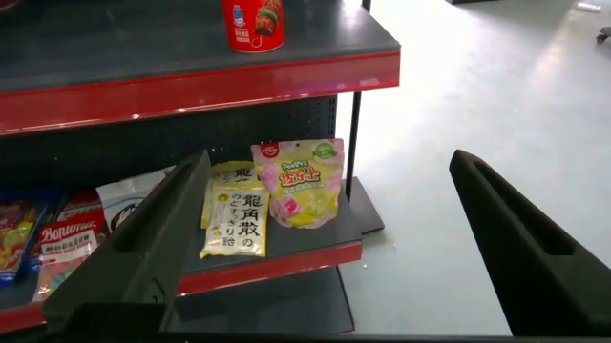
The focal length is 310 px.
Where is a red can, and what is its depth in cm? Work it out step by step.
Position in the image: (253, 15)
Endpoints: (226, 26), (284, 26)
Size in the image = 284 - 226 = 58 px
Real size ~ 6.1 cm
Depth = focal length * real size / size in the image = 310 * 6.1 / 58 = 32.6 cm
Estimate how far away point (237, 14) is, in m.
0.32
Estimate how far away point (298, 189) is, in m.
0.63
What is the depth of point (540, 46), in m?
2.62
